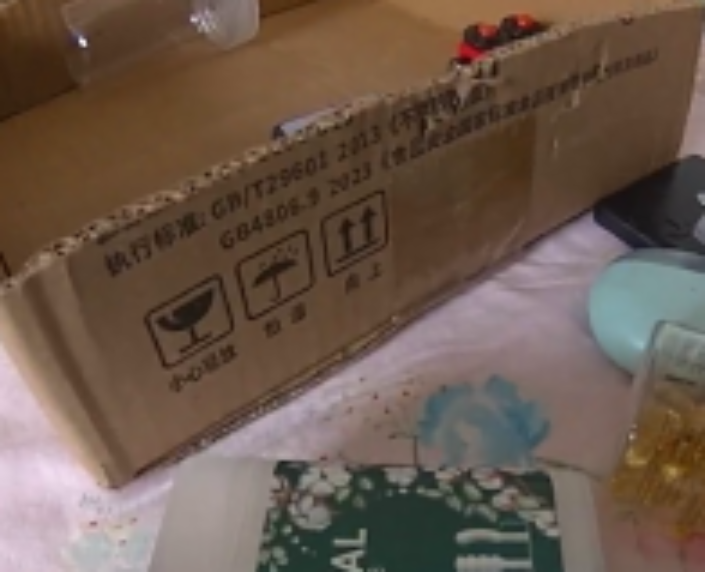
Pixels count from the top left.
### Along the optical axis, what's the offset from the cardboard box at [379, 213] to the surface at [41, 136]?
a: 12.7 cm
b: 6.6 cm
a

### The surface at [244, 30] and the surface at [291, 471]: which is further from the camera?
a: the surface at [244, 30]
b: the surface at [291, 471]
a

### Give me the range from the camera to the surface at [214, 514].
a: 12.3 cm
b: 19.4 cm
a

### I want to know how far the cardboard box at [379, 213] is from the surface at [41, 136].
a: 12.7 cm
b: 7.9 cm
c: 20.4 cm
c

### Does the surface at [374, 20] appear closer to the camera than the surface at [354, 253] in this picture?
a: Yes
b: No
b

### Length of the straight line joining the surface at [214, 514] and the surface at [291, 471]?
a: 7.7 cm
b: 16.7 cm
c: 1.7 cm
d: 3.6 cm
c

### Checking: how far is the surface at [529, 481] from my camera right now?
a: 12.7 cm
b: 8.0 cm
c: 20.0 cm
a

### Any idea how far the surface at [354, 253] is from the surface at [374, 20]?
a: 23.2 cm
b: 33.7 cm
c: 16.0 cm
a

